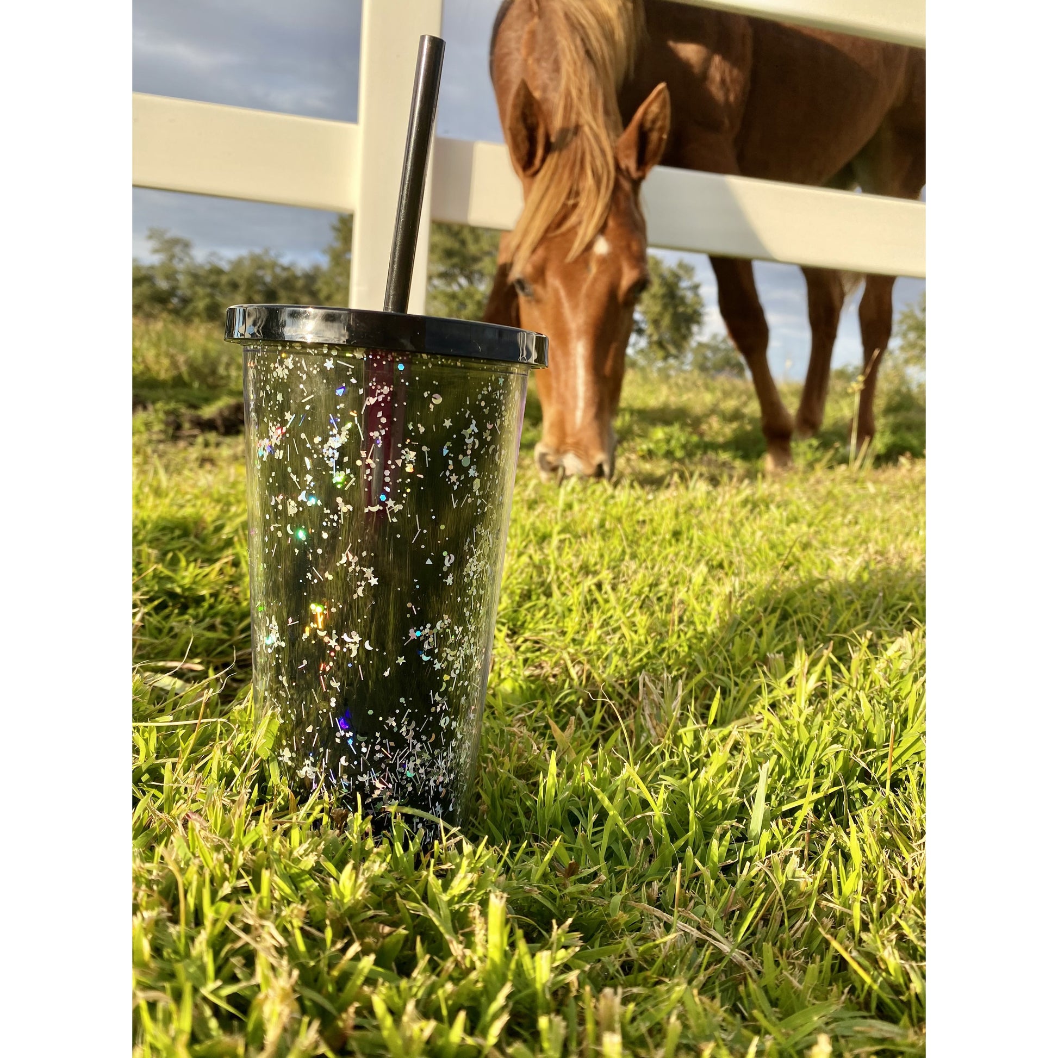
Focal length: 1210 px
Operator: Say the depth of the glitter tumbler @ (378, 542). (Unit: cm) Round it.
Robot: approx. 38 centimetres
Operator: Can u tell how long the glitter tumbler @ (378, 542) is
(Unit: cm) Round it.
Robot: approx. 16 centimetres
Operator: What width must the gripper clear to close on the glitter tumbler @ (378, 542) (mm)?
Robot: approx. 82 millimetres
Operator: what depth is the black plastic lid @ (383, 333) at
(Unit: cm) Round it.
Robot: approx. 37 centimetres
